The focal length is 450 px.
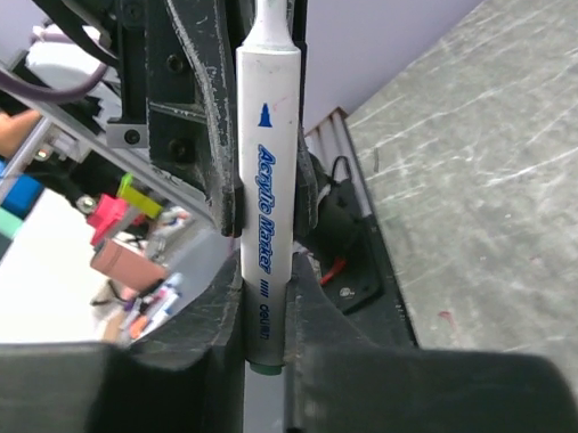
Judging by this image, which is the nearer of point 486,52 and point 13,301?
point 486,52

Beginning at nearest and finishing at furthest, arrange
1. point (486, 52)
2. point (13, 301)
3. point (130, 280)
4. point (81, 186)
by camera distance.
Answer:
point (486, 52) → point (130, 280) → point (81, 186) → point (13, 301)

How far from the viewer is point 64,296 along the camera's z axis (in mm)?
2480

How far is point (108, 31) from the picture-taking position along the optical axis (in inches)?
8.88

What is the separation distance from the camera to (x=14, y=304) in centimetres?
225.8

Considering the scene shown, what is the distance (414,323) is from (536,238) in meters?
0.125

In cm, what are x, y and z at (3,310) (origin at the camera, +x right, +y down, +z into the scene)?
(-142.4, 46.9, 221.1)

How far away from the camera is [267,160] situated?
4.03 inches

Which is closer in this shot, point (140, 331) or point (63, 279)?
point (140, 331)

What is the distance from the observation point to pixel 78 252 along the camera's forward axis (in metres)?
2.707

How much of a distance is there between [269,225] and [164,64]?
8.1 cm

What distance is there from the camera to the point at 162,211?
3.750 feet

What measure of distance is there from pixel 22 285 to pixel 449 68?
2.467 meters

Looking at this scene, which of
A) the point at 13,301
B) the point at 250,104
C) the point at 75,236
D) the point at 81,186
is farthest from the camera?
the point at 75,236

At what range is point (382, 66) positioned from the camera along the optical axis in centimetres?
70.1

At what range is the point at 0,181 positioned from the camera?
30.72 inches

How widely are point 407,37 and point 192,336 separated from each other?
0.691 m

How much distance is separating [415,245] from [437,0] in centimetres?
39.9

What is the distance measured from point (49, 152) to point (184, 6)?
0.910m

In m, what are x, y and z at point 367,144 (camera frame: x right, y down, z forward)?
(0.111, -0.102, 0.631)

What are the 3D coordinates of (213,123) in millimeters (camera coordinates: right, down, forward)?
(-19, -23, 112)

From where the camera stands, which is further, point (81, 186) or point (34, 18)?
point (81, 186)

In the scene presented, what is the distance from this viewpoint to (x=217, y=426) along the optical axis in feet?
0.250
